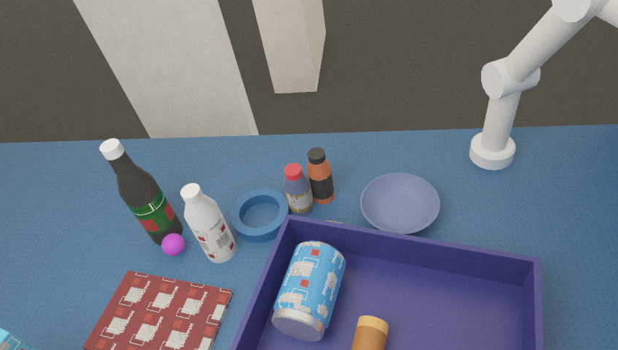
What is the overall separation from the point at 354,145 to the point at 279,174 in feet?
0.563

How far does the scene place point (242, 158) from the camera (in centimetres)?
92.5

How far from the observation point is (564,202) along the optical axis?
0.736m

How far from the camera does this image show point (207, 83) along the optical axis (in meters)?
1.660

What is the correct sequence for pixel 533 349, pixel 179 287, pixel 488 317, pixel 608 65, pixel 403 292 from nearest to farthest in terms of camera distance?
pixel 533 349, pixel 488 317, pixel 403 292, pixel 179 287, pixel 608 65

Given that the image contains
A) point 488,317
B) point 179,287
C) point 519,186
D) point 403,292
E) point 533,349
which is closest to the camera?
point 533,349

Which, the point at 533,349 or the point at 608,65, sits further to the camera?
the point at 608,65

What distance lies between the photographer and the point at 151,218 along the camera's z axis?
73.6 centimetres

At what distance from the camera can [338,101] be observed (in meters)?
2.197

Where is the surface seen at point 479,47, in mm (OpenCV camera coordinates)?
(930, -698, 2340)

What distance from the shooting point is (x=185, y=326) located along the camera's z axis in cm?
67.0

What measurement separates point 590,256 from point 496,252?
0.588 feet

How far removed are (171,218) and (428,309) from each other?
18.20 inches

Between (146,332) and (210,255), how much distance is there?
153 millimetres

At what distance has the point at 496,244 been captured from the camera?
2.301 feet

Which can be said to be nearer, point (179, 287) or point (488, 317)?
point (488, 317)

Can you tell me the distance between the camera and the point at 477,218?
2.430 feet

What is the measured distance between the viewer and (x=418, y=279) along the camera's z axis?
67.7 cm

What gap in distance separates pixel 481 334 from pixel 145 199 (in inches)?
21.84

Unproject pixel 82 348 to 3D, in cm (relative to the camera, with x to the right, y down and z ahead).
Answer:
(-36.1, 27.5, 68.3)

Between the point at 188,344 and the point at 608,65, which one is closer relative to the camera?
the point at 188,344

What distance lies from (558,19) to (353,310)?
19.07 inches

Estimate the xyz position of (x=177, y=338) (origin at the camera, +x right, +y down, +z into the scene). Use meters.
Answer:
(-0.202, 0.251, 0.658)
